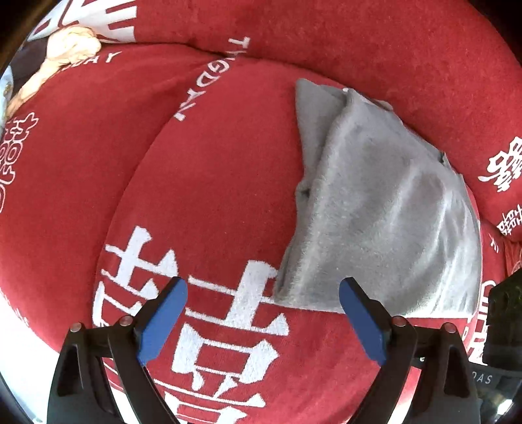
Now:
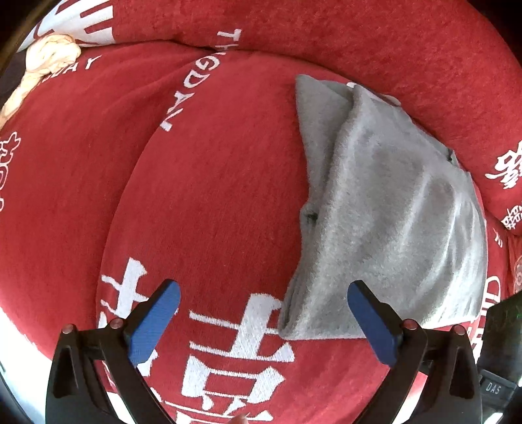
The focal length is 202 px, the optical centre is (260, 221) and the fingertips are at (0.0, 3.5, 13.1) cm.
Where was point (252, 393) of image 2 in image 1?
[244, 370]
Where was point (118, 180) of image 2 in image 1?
[132, 160]
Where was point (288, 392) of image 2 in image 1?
[282, 371]
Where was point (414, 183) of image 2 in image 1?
[401, 172]
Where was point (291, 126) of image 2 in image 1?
[290, 121]
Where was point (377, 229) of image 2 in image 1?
[367, 208]
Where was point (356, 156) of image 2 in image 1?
[347, 145]
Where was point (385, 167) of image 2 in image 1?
[374, 158]
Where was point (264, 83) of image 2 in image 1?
[268, 86]
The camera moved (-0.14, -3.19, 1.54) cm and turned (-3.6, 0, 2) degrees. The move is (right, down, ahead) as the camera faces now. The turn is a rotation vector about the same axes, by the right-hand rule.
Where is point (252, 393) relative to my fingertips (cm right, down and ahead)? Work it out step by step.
Match in image 1: (244, 370)
Lens distortion: too large to triangulate
Depth by eye ≈ 12.6 cm
Right of the camera ≈ -0.8 cm
Down from the camera ≈ 14.7 cm
From the fingertips = (right, down, depth) - fingertips = (-0.8, 14.7, 12.6) - (0.0, 3.5, 13.1) = (-0.8, 11.2, -0.5) cm
Is that point where the fingertips would close? no
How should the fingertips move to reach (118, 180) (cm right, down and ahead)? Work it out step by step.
Match in image 1: (132, 160)
Lens distortion: too large to triangulate
Depth by eye ≈ 15.8 cm
Right of the camera ≈ -13.9 cm
Down from the camera ≈ -4.0 cm
From the fingertips = (right, down, depth) - fingertips = (-13.9, -4.0, 15.8) - (0.0, 3.5, 13.1) = (-13.9, -7.5, 2.7) cm
Is that point where the fingertips would close? no
